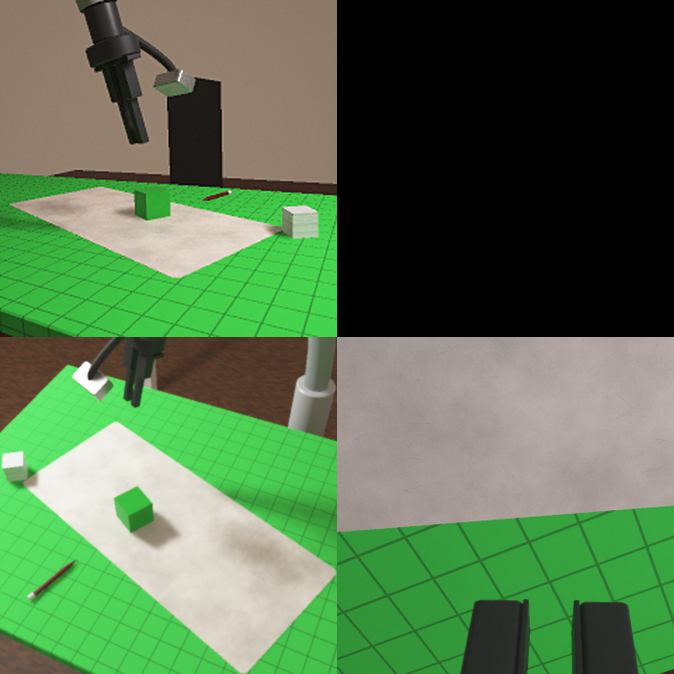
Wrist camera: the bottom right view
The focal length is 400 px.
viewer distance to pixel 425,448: 10 in
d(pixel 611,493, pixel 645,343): 4 in
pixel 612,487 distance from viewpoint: 10 in
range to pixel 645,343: 8 in
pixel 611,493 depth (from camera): 10 in
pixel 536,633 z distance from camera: 12 in
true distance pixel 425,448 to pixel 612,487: 5 in
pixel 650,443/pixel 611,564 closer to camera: pixel 650,443
